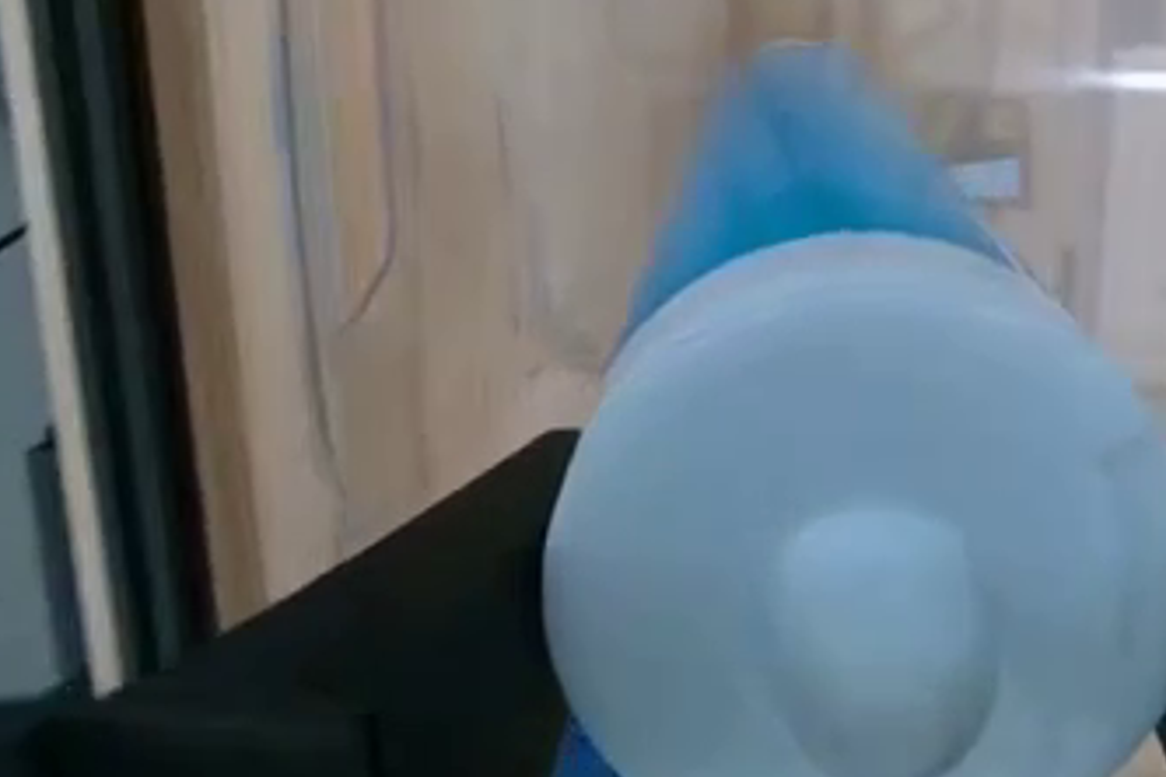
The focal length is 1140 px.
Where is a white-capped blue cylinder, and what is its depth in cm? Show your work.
Position in the image: (873, 540)
Opposite edges: (581, 720), (1058, 308)
Apparent size = √((1058 - 581)² + (720 - 308)²) = 630 px
Real size ≈ 4.6 cm
Depth = focal length · real size / apparent size = 1140 · 4.6 / 630 = 8.3 cm
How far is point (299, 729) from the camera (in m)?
0.053
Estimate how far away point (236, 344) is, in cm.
31.4
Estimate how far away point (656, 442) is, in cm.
7.9
